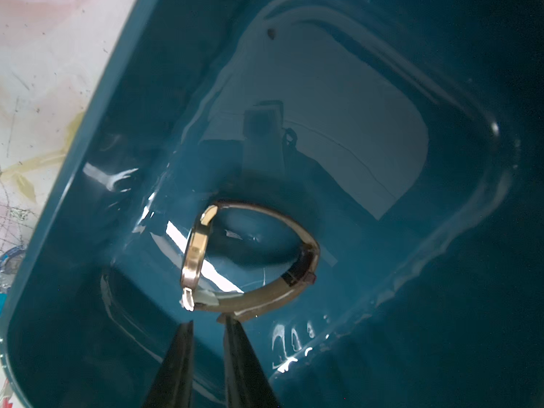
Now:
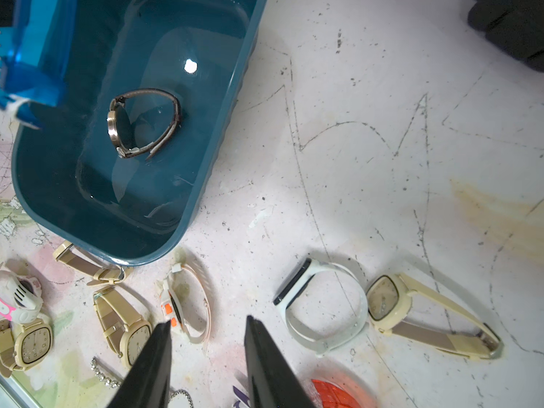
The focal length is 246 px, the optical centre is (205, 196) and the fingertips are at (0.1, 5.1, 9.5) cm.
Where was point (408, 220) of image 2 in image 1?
out of view
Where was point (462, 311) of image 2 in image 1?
out of view
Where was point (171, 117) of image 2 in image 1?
[291, 266]
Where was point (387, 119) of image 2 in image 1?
out of view
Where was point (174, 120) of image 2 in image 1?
[298, 278]
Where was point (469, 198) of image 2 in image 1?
out of view
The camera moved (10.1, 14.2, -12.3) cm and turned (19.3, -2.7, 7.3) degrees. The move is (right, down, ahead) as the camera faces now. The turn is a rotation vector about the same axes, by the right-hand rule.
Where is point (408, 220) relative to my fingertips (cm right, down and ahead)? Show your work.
Match in image 1: out of view, so can't triangulate
Depth by eye ≈ 19.2 cm
Right of the camera = (x - centre x) · depth / focal length = (408 - 205) · 19.2 / 246 = 15.8 cm
Down from the camera = (y - centre y) · depth / focal length = (220 - 196) · 19.2 / 246 = 1.9 cm
Offset = (right, down, depth) - fingertips = (15.8, 1.9, 19.2) - (0.1, 5.1, 9.5) = (15.7, -3.2, 9.7) cm
Would the fingertips close on that exact spot? no
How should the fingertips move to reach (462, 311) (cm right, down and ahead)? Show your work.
Match in image 1: out of view, so can't triangulate
Depth by eye ≈ 16.6 cm
Right of the camera ≈ 17.4 cm
Down from the camera ≈ 7.3 cm
Offset = (right, down, depth) - fingertips = (17.4, 7.3, 16.6) - (0.1, 5.1, 9.5) = (17.3, 2.2, 7.1) cm
Would the fingertips close on that exact spot? no
